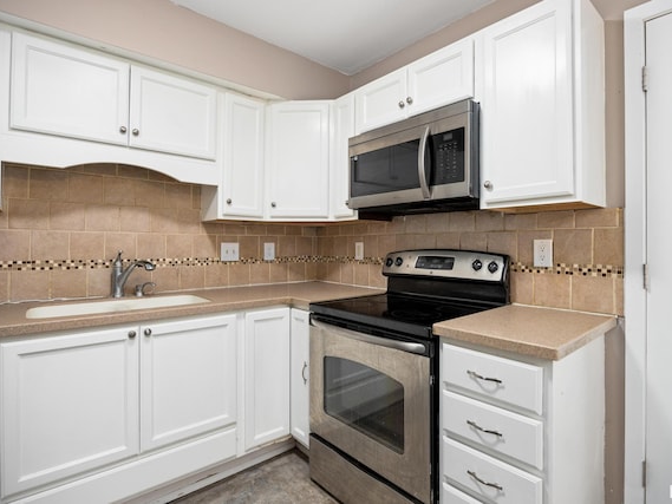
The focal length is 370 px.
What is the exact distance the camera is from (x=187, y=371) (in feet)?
5.80

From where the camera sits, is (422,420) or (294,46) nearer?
(422,420)

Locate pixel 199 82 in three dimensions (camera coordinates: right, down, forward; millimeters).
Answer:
(-765, -953, 2106)

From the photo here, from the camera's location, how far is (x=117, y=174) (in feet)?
6.86

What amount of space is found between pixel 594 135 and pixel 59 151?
222cm

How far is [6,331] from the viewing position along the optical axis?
1.34 metres

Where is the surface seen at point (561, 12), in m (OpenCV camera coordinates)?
(0.82, -0.87, 1.31)

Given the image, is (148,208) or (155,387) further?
(148,208)

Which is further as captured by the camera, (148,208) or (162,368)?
(148,208)

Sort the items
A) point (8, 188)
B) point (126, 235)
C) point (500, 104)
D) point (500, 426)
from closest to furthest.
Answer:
1. point (500, 426)
2. point (500, 104)
3. point (8, 188)
4. point (126, 235)

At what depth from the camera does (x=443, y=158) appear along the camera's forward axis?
5.37ft

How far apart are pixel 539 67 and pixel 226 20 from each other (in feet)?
5.45

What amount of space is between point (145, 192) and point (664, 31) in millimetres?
2502

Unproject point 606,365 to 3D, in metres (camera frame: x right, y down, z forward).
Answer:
(1.08, 0.45, 1.45)

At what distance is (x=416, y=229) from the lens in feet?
7.20

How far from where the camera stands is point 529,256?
5.55 feet

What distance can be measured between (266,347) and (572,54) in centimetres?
186

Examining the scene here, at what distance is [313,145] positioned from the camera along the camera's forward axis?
2315mm

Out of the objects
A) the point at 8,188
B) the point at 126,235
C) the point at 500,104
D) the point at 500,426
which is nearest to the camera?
the point at 500,426

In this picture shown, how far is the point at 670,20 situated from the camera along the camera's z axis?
1303 millimetres

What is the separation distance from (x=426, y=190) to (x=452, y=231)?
441 millimetres

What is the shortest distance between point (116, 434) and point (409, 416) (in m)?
1.22

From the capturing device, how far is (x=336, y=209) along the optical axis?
2.29 meters
